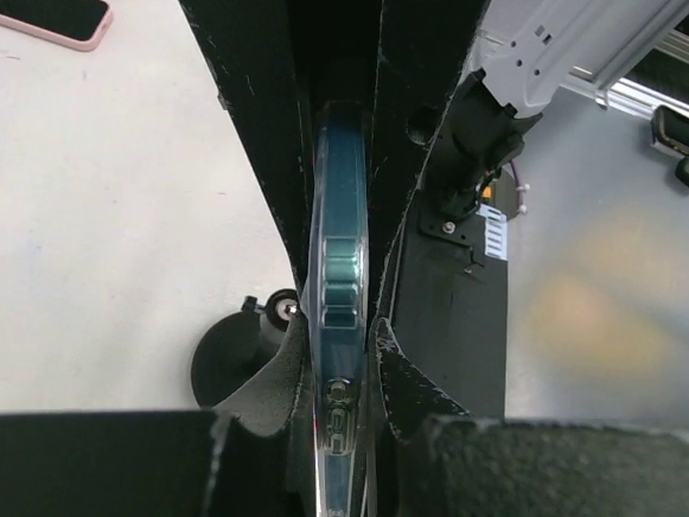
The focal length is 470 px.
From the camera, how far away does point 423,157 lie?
0.116 m

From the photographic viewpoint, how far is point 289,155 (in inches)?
4.57

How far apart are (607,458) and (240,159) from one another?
0.517 meters

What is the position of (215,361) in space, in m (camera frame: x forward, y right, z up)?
(0.402, -0.112, -0.089)

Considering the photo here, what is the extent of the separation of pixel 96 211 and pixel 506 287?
439 millimetres

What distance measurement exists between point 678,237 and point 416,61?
28.66 inches

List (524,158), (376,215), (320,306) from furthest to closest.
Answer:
1. (524,158)
2. (376,215)
3. (320,306)

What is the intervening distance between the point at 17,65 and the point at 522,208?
592 millimetres

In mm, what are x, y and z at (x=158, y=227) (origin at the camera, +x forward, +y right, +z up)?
(455, -181, 30)

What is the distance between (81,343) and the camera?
390 millimetres

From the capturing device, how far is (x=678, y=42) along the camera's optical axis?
205.6 cm

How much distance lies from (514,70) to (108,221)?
0.403m

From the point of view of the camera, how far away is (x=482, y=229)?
22.00 inches

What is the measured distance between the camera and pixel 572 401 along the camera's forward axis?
0.493 m

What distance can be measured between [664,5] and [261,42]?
30.75 inches

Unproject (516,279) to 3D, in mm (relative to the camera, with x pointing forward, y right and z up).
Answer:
(545, 203, -25)

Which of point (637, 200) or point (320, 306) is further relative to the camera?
point (637, 200)

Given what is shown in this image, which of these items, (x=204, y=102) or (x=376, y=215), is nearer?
(x=376, y=215)

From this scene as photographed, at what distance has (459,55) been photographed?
0.099 m

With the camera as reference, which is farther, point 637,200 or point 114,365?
point 637,200

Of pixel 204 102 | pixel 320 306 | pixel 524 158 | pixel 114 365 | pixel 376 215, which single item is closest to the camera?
pixel 320 306

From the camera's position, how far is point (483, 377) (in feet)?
1.554

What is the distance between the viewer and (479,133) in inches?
18.50
